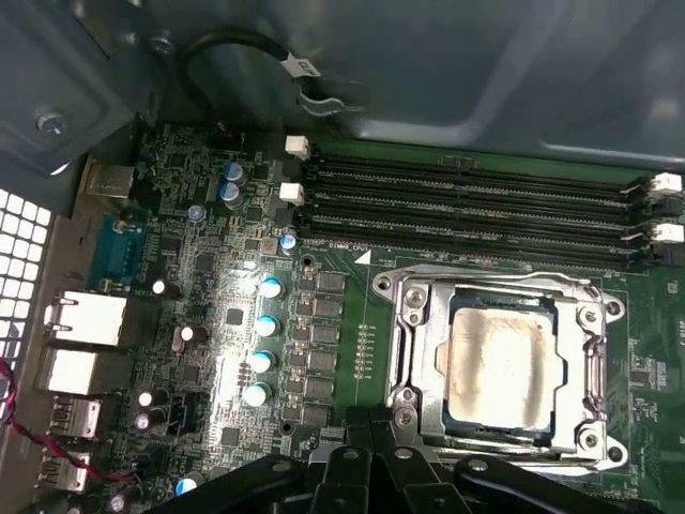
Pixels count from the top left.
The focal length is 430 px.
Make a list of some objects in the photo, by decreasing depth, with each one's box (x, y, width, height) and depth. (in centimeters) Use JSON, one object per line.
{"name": "black RAM slot", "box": [313, 156, 322, 46], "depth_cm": 18.1}
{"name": "black RAM slot", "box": [311, 181, 316, 44], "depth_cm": 18.0}
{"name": "cylindrical capacitor", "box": [187, 205, 20, 18], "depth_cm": 17.8}
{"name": "black RAM slot", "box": [309, 205, 334, 43], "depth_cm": 17.6}
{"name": "cylindrical capacitor", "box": [223, 162, 24, 25], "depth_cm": 17.5}
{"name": "black RAM slot", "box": [300, 223, 343, 48], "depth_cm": 17.5}
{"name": "cylindrical capacitor", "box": [218, 182, 26, 27], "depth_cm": 17.4}
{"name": "green motherboard", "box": [111, 125, 574, 388], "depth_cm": 17.0}
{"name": "cylindrical capacitor", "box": [279, 233, 20, 23], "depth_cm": 16.9}
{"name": "cylindrical capacitor", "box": [259, 276, 26, 24], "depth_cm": 16.6}
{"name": "cylindrical capacitor", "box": [255, 315, 25, 22], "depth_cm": 16.3}
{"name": "cylindrical capacitor", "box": [152, 279, 29, 21], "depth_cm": 16.3}
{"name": "cylindrical capacitor", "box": [248, 350, 28, 24], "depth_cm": 16.1}
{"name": "cylindrical capacitor", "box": [180, 326, 30, 17], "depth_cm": 16.0}
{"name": "cylindrical capacitor", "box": [243, 382, 28, 25], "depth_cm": 15.9}
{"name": "cylindrical capacitor", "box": [137, 389, 32, 19], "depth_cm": 15.6}
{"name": "cylindrical capacitor", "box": [133, 408, 33, 24], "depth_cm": 15.4}
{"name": "black cable", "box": [178, 27, 133, 92], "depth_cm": 13.0}

